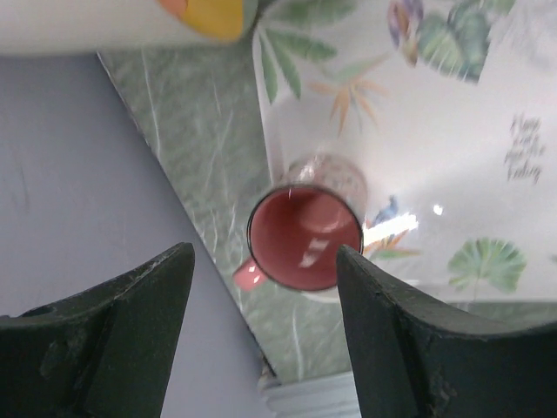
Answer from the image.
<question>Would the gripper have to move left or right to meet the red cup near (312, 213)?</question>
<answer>Right</answer>
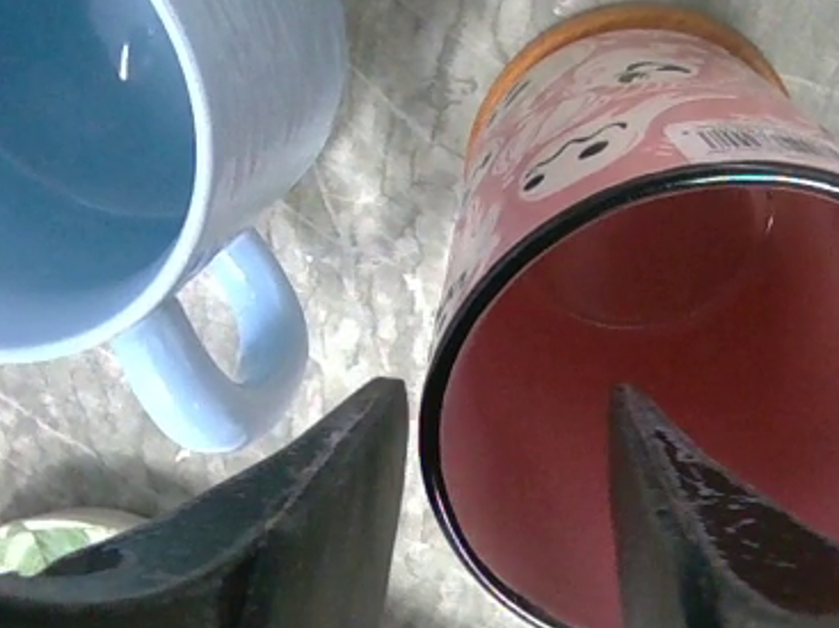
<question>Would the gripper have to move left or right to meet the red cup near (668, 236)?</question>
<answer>Right</answer>
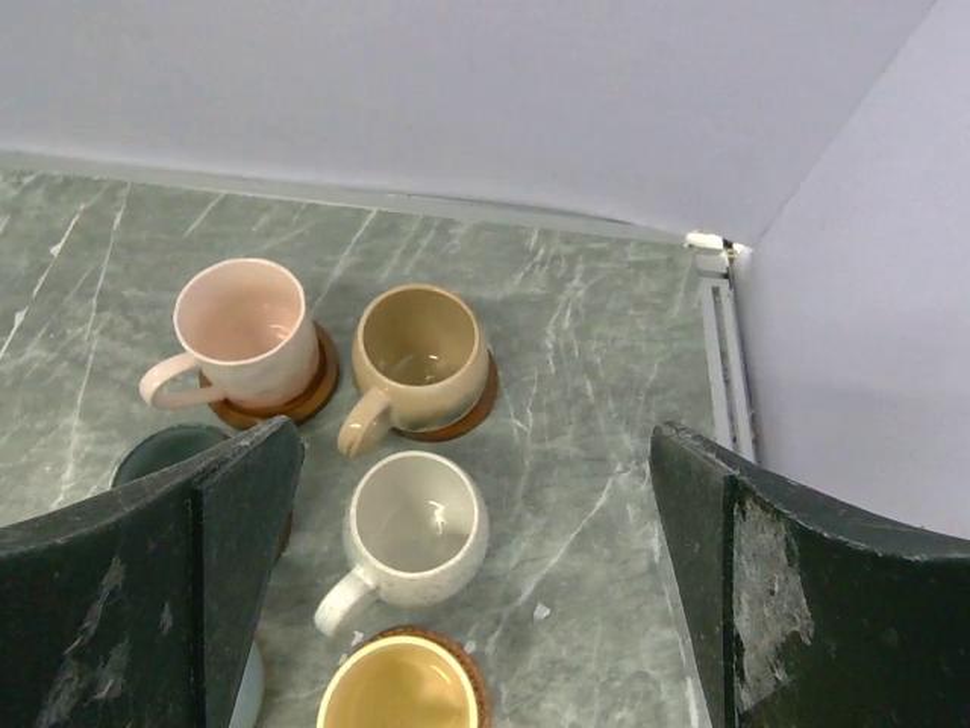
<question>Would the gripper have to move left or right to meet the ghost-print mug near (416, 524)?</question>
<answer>Left</answer>
